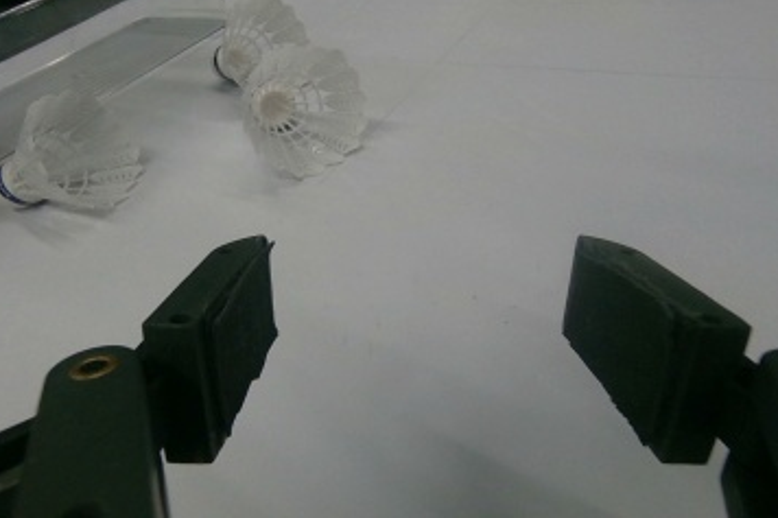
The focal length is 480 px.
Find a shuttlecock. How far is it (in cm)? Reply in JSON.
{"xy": [71, 167], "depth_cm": 27.5}
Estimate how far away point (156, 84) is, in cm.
37.8
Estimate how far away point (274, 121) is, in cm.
23.4
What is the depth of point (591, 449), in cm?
12.8
